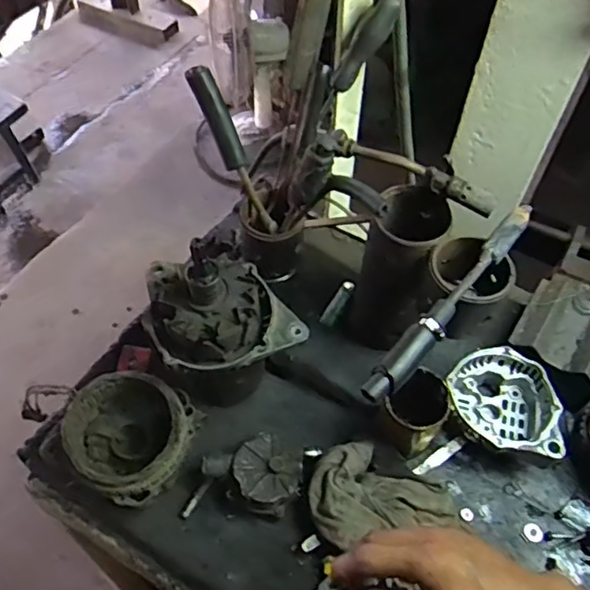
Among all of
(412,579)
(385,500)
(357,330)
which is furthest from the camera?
(357,330)

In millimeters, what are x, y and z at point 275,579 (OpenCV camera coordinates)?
(-22, 320, 680)

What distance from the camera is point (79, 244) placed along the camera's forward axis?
2.033 metres

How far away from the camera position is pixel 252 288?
64.6 centimetres

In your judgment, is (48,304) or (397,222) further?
(48,304)

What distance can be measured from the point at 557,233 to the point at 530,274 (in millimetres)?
326

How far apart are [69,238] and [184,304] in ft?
5.061

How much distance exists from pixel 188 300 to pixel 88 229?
153.7 centimetres

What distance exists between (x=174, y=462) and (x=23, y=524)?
0.954 metres

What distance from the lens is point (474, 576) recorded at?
17.01 inches

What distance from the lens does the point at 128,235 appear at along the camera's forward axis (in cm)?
206.9

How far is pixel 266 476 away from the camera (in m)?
0.691

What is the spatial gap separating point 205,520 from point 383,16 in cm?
59.9

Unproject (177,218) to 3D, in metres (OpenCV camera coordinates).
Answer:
(-0.411, -0.265, 2.103)

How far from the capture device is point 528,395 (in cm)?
77.1

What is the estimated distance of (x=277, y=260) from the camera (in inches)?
32.78

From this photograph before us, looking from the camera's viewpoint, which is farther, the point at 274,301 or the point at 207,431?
the point at 207,431

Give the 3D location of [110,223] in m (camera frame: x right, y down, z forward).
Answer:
(-0.630, -0.243, 2.059)

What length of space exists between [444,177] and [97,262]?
1.595m

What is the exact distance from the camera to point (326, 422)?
2.561 feet

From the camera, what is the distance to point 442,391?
0.687m

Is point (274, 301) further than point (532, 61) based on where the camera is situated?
No

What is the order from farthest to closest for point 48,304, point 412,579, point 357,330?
1. point 48,304
2. point 357,330
3. point 412,579
